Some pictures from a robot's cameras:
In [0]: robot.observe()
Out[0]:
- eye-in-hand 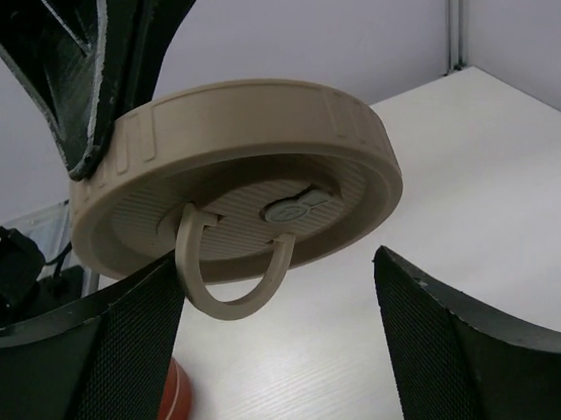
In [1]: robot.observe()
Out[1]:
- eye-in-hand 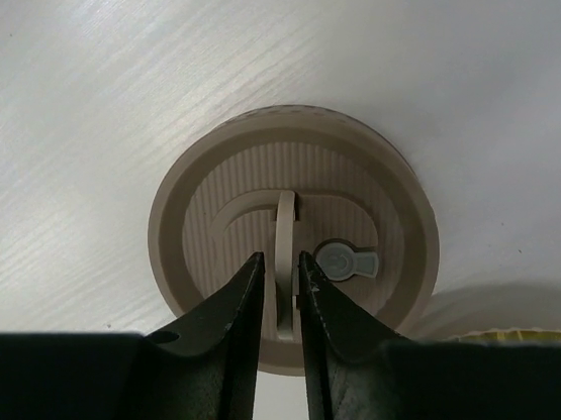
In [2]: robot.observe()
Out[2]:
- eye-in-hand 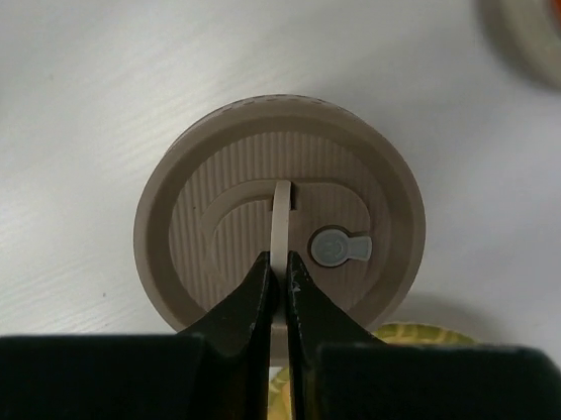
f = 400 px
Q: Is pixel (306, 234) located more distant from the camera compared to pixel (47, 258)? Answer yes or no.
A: No.
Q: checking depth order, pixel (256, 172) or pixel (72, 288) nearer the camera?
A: pixel (256, 172)
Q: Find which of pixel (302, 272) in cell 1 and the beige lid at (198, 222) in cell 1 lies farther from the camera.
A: beige lid at (198, 222) in cell 1
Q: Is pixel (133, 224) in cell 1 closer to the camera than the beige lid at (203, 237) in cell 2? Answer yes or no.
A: No.
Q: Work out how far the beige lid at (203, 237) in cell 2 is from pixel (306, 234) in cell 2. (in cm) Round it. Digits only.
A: 4
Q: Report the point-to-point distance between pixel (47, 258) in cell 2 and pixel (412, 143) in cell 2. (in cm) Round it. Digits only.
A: 22
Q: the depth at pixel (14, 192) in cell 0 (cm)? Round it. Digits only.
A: 71
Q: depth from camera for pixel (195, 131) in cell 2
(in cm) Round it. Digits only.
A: 14
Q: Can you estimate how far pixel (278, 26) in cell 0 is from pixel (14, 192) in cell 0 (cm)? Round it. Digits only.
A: 55
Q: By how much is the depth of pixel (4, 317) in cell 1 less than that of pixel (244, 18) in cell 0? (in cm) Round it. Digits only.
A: 42
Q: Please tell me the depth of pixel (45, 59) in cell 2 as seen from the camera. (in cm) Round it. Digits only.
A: 21
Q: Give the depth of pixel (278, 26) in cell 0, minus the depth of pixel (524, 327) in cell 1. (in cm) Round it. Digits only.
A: 48
